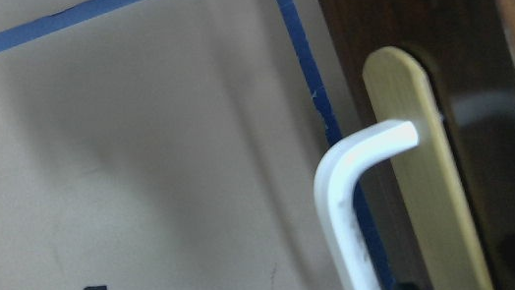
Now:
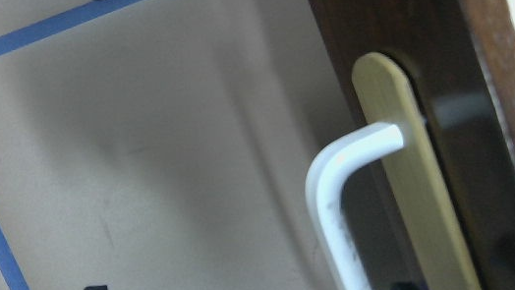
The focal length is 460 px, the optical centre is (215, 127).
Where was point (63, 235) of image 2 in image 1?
[10, 260]
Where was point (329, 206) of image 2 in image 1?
moved
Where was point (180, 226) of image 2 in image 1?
[134, 250]
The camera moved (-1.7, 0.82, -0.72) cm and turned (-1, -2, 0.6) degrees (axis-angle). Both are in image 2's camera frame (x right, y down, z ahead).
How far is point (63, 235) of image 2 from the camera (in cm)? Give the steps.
Match in image 1: (10, 260)
Lens distortion: small
With the camera's turn undone = (10, 260) rotated by (1, 2, -0.6) degrees = (31, 251)
Shift in x = 31 − 63 = -32 px
Pixels from centre = 31 − 215 = -184 px
Depth = (focal length × move right − pixels from centre × move ahead) ÷ shift = (460 × (-1.7) − (-184) × (-0.72)) ÷ (-32) = (-782 − 132.48) ÷ (-32) = -914.48 ÷ (-32) = 28.6 cm
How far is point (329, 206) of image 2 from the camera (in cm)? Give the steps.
Match in image 1: it moved, so can't triangulate
Depth ≈ 16.2 cm
